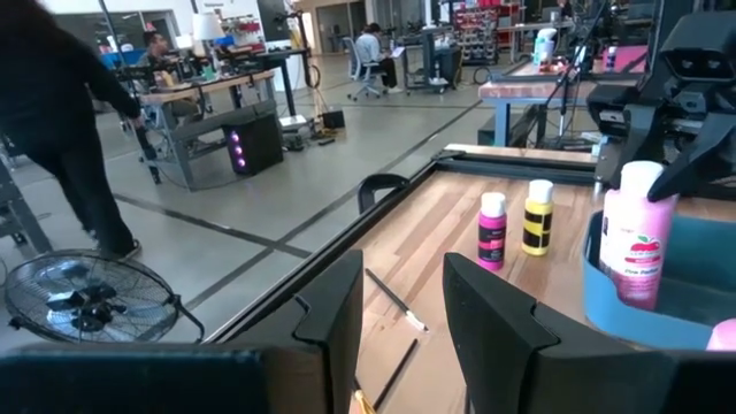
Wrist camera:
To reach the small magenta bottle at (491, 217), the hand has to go right.
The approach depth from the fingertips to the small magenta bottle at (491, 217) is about 12.8 in.
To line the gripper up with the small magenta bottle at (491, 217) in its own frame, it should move 5.3 in right and 4.2 in down.
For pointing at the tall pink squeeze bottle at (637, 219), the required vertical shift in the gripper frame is down.
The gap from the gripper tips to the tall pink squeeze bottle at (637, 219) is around 11.5 in.
